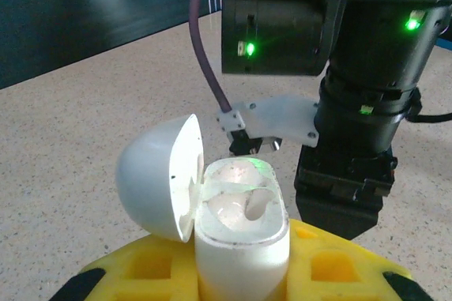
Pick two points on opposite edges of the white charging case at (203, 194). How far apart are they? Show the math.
Real span ≈ 4.3 cm
Edge pixels: (148, 131), (280, 284)
Span in pixels = √((280 - 148)² + (284 - 131)²) = 202 px
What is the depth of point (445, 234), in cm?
32.7
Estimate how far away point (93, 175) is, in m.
0.393
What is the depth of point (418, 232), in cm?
32.9
